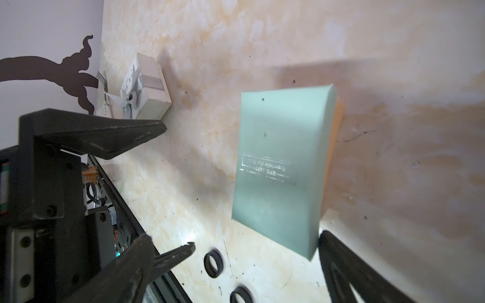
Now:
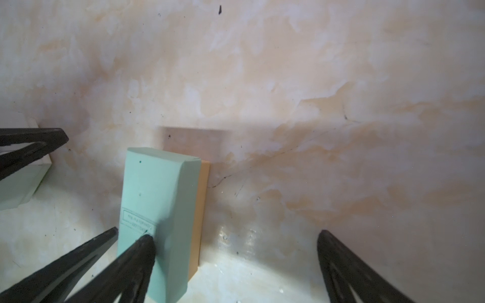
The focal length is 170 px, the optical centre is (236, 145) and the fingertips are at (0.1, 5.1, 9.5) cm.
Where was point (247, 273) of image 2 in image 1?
[376, 242]
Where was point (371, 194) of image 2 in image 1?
out of view
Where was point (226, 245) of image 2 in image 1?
[351, 206]
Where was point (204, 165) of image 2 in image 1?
[340, 108]
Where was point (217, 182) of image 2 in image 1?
[352, 136]
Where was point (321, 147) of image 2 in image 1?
out of view
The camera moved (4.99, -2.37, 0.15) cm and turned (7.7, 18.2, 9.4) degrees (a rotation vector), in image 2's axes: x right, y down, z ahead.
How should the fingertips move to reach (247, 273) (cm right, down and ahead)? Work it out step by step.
Match in image 1: (376, 242)
Lens distortion: small
With the camera's turn undone = (376, 242) rotated by (-7.7, -18.2, -9.4) degrees = (321, 234)
Shift in x = 321 − 247 = 74 px
Pixels from centre = 321 − 236 = 85 px
Depth = (focal length × move right − pixels from centre × move ahead) / shift = (170 × 4.99 − 85 × 0.15) / 74 = (848.3 − 12.75) / 74 = 835.55 / 74 = 11.3 cm
Right of the camera ≈ 0.8 cm
Down from the camera ≈ 7.9 cm
From the fingertips = (right, down, depth) − fingertips = (0.8, 7.9, 11.3) − (0.1, 5.1, 9.5) = (0.7, 2.8, 1.8) cm
Between the fingers? no
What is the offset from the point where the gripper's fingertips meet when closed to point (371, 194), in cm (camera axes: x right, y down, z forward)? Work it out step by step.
Match in image 1: out of view, so can't triangulate
Estimated depth ≈ 9.1 cm
Right of the camera ≈ 7.3 cm
Down from the camera ≈ 2.4 cm
From the fingertips = (right, down, depth) − fingertips = (7.3, 2.4, 9.1) − (0.1, 5.1, 9.5) = (7.2, -2.7, -0.4) cm
Between the fingers? no
